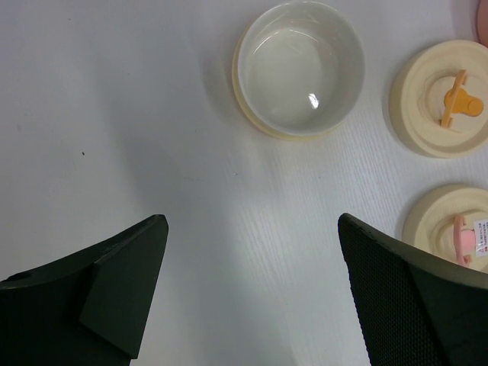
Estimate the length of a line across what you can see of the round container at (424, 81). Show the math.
Physical span ≈ 10.9 cm
Edges: (438, 44), (438, 156)
Span in pixels = 156 − 44 = 112 px
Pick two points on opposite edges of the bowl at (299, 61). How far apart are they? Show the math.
Physical span ≈ 11.0 cm
Edges: (232, 70), (364, 70)
Span in pixels = 364 − 232 = 132 px
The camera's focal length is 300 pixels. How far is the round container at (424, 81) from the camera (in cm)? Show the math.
Depth = focal length × physical span / span in pixels = 300 × 10.9 / 112 = 29.2 cm
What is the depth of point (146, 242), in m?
0.121
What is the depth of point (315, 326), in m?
0.330
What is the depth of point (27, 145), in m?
0.284
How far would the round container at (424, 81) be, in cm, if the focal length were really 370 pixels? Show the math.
Depth = focal length × physical span / span in pixels = 370 × 10.9 / 112 = 36.0 cm
